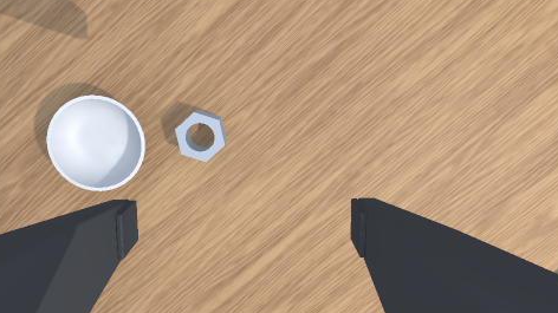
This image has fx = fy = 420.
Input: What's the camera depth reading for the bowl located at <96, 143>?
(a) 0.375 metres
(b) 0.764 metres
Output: (a)
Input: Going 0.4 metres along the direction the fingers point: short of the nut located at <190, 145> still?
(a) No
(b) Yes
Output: (a)
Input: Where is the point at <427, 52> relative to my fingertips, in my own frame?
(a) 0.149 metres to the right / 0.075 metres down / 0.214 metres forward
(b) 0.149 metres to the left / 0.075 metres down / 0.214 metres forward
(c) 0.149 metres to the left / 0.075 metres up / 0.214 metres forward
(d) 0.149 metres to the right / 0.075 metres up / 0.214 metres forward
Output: (d)
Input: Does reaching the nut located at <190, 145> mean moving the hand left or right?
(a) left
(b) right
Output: (a)
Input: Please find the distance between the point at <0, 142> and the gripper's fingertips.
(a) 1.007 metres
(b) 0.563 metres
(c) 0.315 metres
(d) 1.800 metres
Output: (c)
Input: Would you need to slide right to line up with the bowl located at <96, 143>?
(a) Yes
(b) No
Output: (b)
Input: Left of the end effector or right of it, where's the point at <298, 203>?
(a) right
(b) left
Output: (a)
